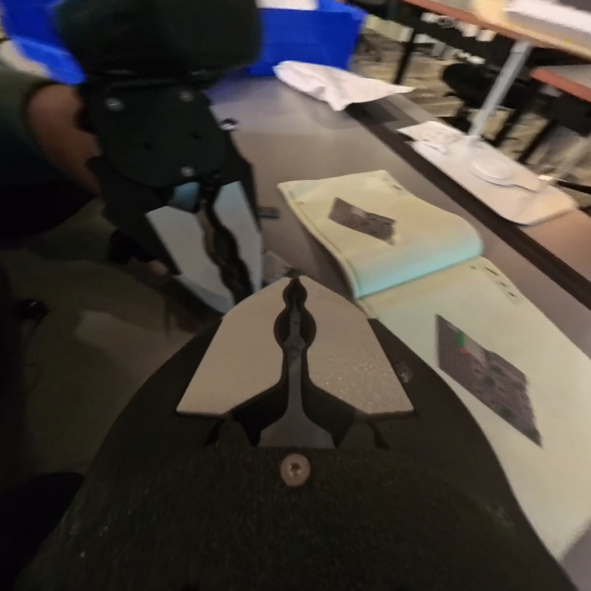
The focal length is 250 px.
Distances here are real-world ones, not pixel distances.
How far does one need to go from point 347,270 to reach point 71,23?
0.695 ft

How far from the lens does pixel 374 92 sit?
484 millimetres

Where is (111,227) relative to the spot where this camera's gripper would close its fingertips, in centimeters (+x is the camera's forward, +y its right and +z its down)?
(10.9, -18.8, -6.1)

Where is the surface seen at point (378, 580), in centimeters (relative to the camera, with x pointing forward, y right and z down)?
(3.7, 1.2, 4.3)

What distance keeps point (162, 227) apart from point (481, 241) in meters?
0.354

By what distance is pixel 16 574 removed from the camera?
0.109m

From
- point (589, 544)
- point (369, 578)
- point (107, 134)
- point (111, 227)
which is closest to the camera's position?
point (369, 578)

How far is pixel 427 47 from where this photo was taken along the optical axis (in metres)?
3.974

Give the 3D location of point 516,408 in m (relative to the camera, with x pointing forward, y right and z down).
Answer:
(0.193, 0.172, 0.088)

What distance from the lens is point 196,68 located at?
3.26 inches

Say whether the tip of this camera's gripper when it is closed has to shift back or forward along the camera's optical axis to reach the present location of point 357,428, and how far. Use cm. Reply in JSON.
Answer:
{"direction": "back", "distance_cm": 8.5}

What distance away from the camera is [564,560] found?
0.147 metres

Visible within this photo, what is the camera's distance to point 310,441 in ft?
0.547

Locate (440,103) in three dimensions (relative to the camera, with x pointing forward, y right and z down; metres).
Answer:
(2.716, 1.590, -2.099)

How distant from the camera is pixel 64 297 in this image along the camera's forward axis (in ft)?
0.671

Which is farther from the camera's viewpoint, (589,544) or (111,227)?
(111,227)

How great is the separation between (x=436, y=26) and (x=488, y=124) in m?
1.489

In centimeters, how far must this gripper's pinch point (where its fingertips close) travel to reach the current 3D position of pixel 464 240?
23.5

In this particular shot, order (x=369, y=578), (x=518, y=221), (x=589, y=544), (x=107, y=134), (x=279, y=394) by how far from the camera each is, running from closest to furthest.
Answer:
(x=369, y=578)
(x=279, y=394)
(x=107, y=134)
(x=589, y=544)
(x=518, y=221)

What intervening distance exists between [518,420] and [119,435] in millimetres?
255

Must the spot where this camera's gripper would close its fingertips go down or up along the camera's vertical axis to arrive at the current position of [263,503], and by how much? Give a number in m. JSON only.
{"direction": "down", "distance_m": 0.046}

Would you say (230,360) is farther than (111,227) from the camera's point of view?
No

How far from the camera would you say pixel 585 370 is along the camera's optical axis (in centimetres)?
22.1

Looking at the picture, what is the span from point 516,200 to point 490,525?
476mm

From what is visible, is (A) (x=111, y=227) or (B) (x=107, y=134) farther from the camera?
(A) (x=111, y=227)

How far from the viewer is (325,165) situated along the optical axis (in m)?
0.368

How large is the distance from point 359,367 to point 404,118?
60.6 centimetres
